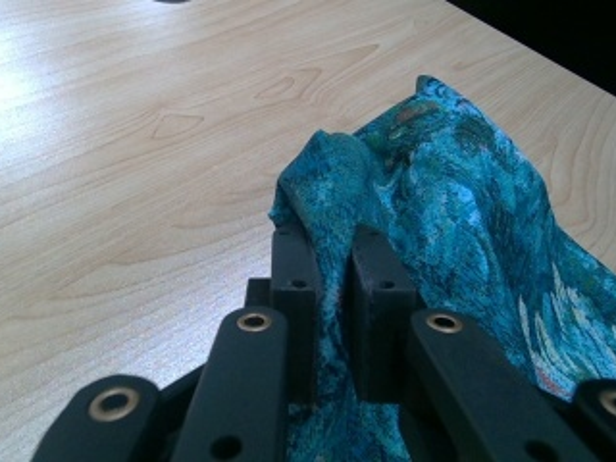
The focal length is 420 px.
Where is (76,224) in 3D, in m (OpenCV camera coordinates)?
(-0.093, -0.003, 0.163)

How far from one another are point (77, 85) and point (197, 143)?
0.073m

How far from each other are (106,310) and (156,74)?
14.9cm

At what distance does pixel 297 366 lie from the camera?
8.0 cm

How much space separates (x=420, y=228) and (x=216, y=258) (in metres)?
0.084

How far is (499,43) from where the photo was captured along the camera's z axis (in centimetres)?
38.2

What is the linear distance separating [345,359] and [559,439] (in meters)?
0.048

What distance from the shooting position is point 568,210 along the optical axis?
250mm

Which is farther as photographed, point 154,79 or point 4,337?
point 154,79

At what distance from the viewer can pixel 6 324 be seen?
0.133 m

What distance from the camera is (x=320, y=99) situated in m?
0.259

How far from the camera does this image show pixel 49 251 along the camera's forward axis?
153 mm

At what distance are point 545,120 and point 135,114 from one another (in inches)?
11.15

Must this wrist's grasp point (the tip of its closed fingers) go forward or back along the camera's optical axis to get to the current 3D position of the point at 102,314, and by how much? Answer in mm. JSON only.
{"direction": "forward", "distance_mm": 30}

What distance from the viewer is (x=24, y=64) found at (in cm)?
21.3

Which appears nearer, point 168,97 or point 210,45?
point 168,97

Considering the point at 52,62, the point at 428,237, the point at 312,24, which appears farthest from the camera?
the point at 312,24

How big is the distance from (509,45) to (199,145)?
1.047 feet

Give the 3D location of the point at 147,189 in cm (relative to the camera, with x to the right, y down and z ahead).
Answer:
(-7.2, -1.8, 18.3)

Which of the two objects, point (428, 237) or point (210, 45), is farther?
point (210, 45)

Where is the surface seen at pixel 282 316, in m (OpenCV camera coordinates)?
(-0.005, 0.015, 0.074)

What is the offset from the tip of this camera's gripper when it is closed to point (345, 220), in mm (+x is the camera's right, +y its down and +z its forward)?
(5, -10, -6)

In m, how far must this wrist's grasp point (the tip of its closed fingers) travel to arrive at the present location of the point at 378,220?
0.022

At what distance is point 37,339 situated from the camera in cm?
13.3

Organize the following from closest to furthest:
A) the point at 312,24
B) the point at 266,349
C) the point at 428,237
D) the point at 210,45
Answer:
the point at 266,349
the point at 428,237
the point at 210,45
the point at 312,24

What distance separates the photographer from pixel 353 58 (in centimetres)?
30.1

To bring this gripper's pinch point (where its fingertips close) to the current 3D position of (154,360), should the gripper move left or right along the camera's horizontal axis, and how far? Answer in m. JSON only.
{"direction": "left", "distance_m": 0.056}
